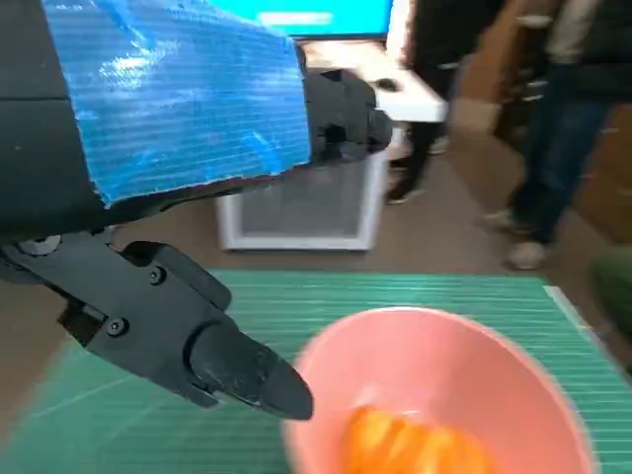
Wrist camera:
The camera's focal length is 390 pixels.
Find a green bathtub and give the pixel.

not in this picture

Say the depth of the spot at pixel x=615, y=50.

~122.8 cm

Point to a bowl.

x=464, y=376

